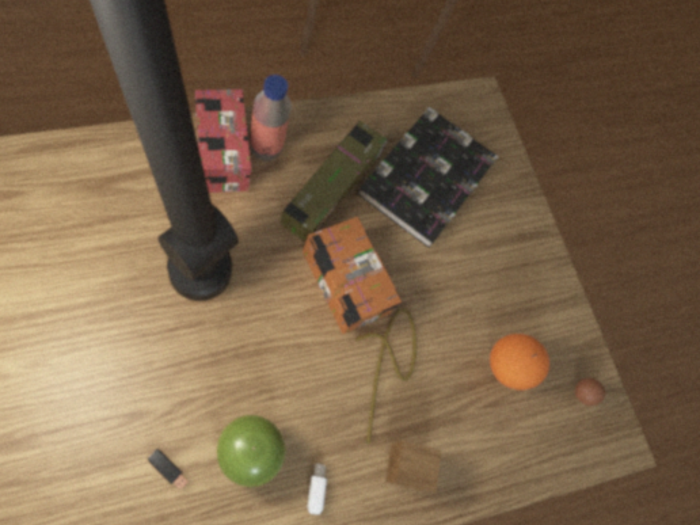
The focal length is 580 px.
[INFO] camera distance the spot at pixel (x=347, y=84) minus the block at (x=414, y=465): 120.0 cm
[INFO] camera distance the spot at pixel (x=316, y=205) minus the spot at pixel (x=187, y=228): 19.4 cm
[INFO] the box at (x=350, y=274) range from camera: 75.0 cm
[INFO] camera proximity the plug at (x=167, y=468) vs the spot at pixel (x=121, y=224): The plug at (x=167, y=468)
